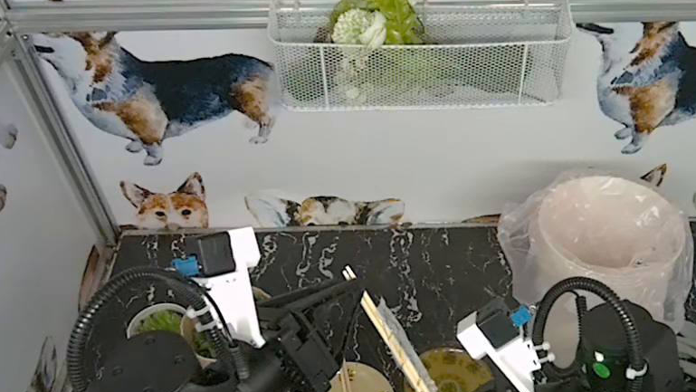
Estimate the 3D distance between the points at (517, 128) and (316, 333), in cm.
72.6
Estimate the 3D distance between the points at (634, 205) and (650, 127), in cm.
26.5
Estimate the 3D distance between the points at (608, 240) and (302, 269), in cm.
51.9
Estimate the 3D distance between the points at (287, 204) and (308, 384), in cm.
79.8
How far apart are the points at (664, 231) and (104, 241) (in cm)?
97.2
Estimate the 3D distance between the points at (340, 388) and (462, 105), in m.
0.44
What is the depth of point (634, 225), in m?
0.94
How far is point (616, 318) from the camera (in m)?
0.50
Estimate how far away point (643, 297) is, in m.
0.83
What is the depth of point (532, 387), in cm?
60.6
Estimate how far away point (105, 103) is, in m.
1.08
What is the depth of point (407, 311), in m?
1.12
